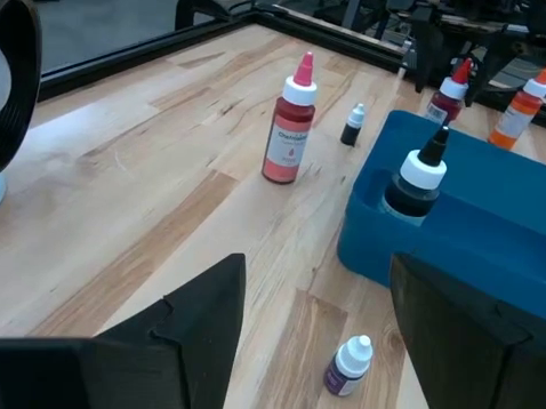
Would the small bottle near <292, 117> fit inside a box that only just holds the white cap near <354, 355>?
No
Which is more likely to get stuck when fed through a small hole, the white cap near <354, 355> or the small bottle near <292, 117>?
The small bottle
